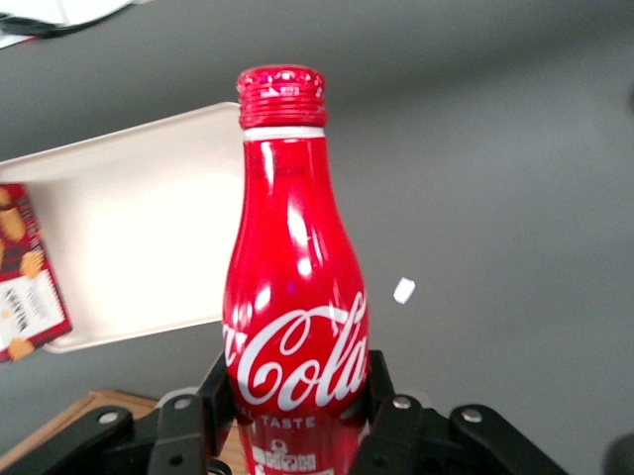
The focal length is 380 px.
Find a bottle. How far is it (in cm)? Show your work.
Position in the image: (295, 326)
Edge pixels: (229, 270), (359, 270)
Size in the image = 359 - 229 = 130 px
Actual size ≈ 3.9 cm
Depth = focal length · actual size / size in the image = 380 · 3.9 / 130 = 11.4 cm
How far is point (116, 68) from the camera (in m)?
0.488
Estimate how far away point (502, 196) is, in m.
0.468
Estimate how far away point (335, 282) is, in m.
0.109
